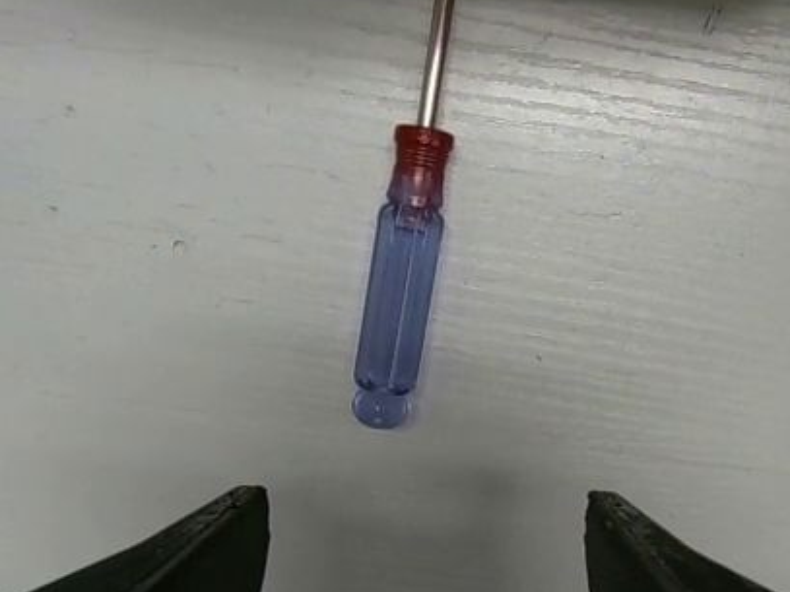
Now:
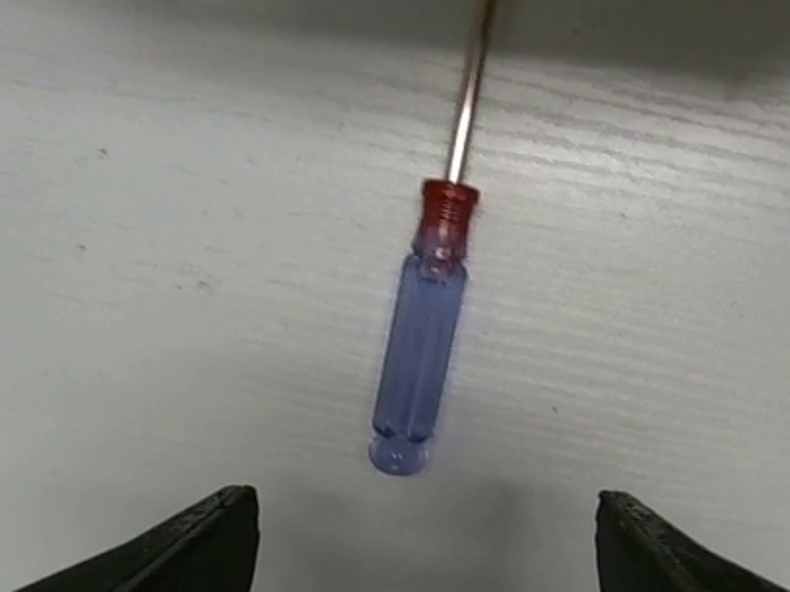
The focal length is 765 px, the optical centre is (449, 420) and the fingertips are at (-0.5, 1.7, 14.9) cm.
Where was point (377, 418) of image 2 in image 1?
[359, 372]
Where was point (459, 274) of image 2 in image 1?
[436, 223]
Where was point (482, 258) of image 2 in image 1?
[459, 206]
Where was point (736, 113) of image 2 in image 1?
[715, 46]
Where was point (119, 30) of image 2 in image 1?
out of view
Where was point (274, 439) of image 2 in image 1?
[257, 399]
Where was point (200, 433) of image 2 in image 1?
[183, 395]
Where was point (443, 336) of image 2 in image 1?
[422, 287]
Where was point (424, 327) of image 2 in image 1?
[402, 278]
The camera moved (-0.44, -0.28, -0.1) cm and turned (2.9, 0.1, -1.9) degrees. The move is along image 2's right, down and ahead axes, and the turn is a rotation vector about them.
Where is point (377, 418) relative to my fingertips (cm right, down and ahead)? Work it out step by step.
In image 1: (359, 372)
Lens distortion: small
With the camera's turn undone = (359, 372) rotated by (-2.9, -0.1, 1.9) degrees = (359, 408)
Parallax in x = 359 - 377 = -18 px
Pixels from centre = 359 - 449 = -90 px
Depth = (focal length * move right - pixels from centre * move ahead) / parallax = (765 * (-0.44) - (-90) * (-0.1)) / (-18) = (-336.6 - 9) / (-18) = -345.6 / (-18) = 19.2 cm
Right of the camera = (x - centre x) * depth / focal length = (377 - 449) * 19.2 / 765 = -1.8 cm
Down from the camera = (y - centre y) * depth / focal length = (418 - 420) * 19.2 / 765 = -0.1 cm
From the fingertips = (right, down, depth) - fingertips = (-1.8, -0.1, 19.2) - (-0.5, 1.7, 14.9) = (-1.3, -1.8, 4.3) cm
Would closing now pinch that exact spot? no
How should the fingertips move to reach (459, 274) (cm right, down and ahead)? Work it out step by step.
In image 1: (436, 223)
Lens distortion: small
With the camera's turn undone = (436, 223) rotated by (-2.9, -0.1, 1.9) degrees = (441, 263)
Parallax in x = 441 - 459 = -18 px
Pixels from centre = 441 - 449 = -8 px
Depth = (focal length * move right - pixels from centre * move ahead) / parallax = (765 * (-0.44) - (-8) * (-0.1)) / (-18) = (-336.6 - 0.8) / (-18) = -337.4 / (-18) = 18.7 cm
Right of the camera = (x - centre x) * depth / focal length = (459 - 449) * 18.7 / 765 = 0.2 cm
Down from the camera = (y - centre y) * depth / focal length = (274 - 420) * 18.7 / 765 = -3.6 cm
From the fingertips = (right, down, depth) - fingertips = (0.2, -3.6, 18.7) - (-0.5, 1.7, 14.9) = (0.7, -5.3, 3.8) cm
Would closing now pinch that exact spot? no
